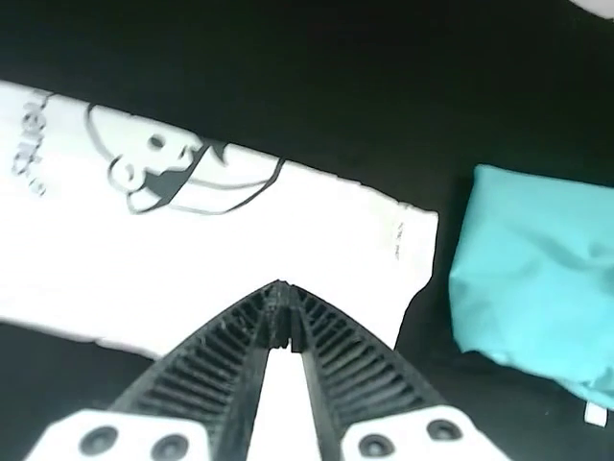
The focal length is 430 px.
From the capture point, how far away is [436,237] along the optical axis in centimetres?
32.0

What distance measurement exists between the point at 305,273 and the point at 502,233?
0.453ft

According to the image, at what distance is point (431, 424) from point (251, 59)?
1.006 feet

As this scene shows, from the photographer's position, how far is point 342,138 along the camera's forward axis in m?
0.327

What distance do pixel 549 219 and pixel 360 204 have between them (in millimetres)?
129

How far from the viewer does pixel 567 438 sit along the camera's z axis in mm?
305

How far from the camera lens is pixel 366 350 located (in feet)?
0.335

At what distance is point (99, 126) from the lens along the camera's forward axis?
31.6cm

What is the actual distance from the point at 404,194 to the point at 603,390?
0.616 feet

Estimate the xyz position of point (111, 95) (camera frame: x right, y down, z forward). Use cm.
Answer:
(-14.0, -9.5, 32.3)

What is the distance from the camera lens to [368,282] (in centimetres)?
31.2

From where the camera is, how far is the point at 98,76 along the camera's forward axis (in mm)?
324

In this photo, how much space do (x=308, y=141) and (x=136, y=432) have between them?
27.1 centimetres

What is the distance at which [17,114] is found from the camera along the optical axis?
314 mm

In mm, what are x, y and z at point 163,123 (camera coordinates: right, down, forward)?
(-101, -73, 320)

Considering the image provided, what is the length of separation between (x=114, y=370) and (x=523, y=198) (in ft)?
0.994

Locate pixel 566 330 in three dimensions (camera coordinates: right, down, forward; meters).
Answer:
(0.175, 0.071, 0.290)

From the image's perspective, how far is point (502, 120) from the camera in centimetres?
33.5
